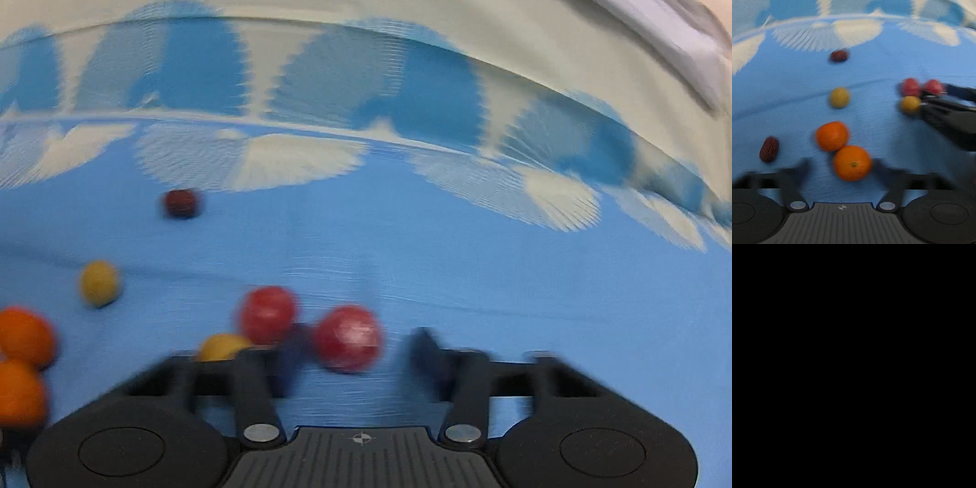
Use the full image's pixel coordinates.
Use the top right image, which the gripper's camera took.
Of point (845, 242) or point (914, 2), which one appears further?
point (914, 2)

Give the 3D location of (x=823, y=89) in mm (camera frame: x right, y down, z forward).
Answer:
(-43, -47, 211)

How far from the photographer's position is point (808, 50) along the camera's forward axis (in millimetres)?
260

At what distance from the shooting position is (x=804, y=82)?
0.218 meters

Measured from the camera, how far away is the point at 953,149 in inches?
6.73

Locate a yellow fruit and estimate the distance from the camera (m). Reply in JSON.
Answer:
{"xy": [839, 97], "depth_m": 0.188}

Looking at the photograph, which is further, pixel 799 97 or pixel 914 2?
pixel 914 2

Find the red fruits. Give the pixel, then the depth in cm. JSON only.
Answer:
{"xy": [910, 87], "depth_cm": 20.4}

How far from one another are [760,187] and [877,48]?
0.290 metres

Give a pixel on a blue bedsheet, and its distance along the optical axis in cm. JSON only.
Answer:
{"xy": [746, 114], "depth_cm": 18.6}

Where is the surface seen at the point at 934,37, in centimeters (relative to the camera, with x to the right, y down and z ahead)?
(22.4, -22.9, 32.6)

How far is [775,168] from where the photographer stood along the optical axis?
0.151m

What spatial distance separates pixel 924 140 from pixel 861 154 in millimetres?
89

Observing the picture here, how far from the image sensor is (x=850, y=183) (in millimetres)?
149

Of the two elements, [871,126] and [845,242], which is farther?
[871,126]

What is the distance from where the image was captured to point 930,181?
8.0cm

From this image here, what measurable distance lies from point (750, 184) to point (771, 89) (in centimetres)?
18.1

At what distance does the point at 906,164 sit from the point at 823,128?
10.0cm

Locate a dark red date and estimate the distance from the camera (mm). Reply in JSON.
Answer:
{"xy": [769, 149], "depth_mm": 151}

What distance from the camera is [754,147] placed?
16.2 cm

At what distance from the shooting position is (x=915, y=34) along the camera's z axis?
1.057ft
